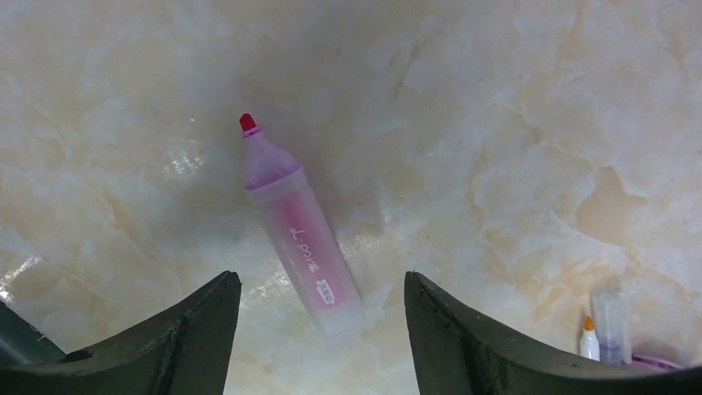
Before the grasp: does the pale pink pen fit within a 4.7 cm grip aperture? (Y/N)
Y
